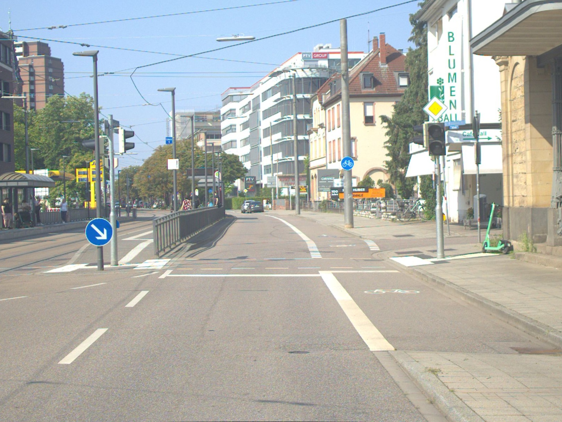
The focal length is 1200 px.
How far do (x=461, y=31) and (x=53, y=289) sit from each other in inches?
1223

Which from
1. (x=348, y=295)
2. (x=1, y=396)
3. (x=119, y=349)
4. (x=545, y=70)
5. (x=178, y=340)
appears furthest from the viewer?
(x=545, y=70)

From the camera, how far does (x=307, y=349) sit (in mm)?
12544

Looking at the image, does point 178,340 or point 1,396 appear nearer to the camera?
point 1,396

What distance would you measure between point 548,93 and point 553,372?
14.7m

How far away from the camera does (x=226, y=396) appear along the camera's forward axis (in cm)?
940

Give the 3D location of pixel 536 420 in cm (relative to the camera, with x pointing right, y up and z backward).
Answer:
(171, -139, -807)

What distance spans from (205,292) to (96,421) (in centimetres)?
1183

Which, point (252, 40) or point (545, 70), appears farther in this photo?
point (252, 40)

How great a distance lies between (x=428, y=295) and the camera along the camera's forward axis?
19.7 meters

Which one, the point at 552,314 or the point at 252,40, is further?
the point at 252,40

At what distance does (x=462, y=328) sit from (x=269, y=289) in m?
6.55

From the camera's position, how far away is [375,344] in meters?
13.2

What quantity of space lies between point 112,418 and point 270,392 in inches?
63.8

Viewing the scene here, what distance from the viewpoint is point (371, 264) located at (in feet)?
93.9

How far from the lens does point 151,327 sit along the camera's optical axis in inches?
574

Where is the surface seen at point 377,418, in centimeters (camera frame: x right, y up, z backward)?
(67, -144, -847)

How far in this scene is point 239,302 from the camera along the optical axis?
1821 cm

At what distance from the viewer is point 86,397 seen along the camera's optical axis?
9384mm

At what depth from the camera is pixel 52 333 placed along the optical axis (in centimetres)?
1411

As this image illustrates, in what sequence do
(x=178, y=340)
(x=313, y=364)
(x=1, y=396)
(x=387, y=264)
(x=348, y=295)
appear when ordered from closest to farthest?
1. (x=1, y=396)
2. (x=313, y=364)
3. (x=178, y=340)
4. (x=348, y=295)
5. (x=387, y=264)

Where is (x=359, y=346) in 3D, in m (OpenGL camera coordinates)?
(0.84, -1.43, -12.76)

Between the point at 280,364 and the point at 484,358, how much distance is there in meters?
2.13
